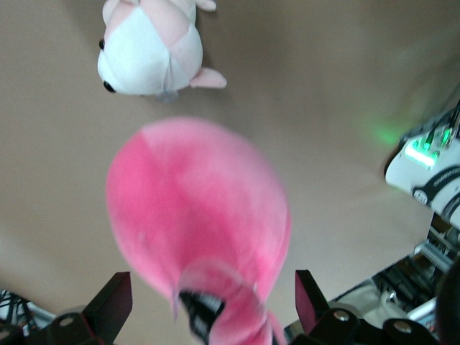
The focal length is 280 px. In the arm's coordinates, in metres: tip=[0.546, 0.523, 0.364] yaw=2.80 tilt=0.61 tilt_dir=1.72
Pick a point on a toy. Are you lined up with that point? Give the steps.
Toy: at (198, 208)
Where the gripper would land if lowered vertically: (149, 82)
Error right in the picture ≈ 0.010 m
Error up in the picture ≈ -0.029 m
Picture right, in the arm's axes = (cos(yaw), sin(yaw)) = (cos(2.80), sin(2.80)) = (-0.942, 0.335)
Picture up, in the arm's axes = (-sin(yaw), cos(yaw)) = (-0.335, -0.942)
Move = error right × picture right + error up × picture up = 0.010 × (-0.942, 0.335) + (-0.029) × (-0.335, -0.942) = (0.000, 0.031) m
Goal = tip + move = (0.546, 0.523) + (0.000, 0.031) = (0.546, 0.554) m
Length of the move = √(0.000² + 0.031²) = 0.031 m
Lined up (within 0.02 m)? 0.031 ≥ 0.02, so no
